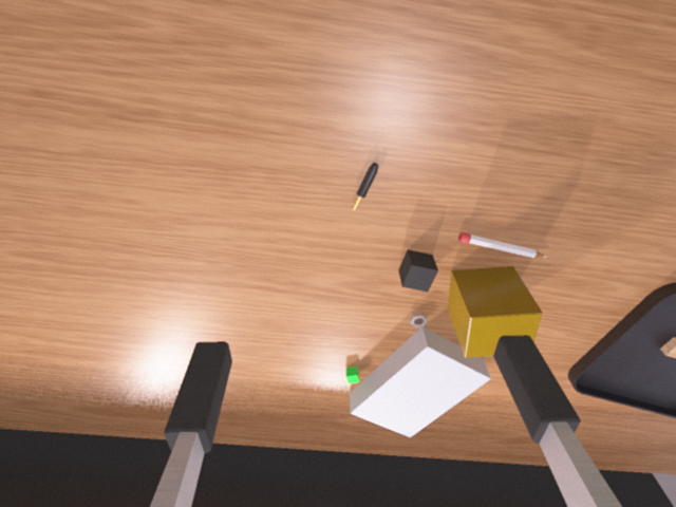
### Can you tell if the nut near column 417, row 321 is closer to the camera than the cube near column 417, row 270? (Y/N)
N.

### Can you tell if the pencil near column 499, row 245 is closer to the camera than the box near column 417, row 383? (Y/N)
Y.

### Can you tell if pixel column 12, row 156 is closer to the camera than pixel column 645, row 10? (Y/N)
N.

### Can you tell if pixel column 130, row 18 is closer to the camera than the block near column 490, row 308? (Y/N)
Y.

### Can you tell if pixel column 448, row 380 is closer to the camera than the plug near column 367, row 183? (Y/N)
N.

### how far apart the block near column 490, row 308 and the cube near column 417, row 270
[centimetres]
8.5

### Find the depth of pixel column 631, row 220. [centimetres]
43.4

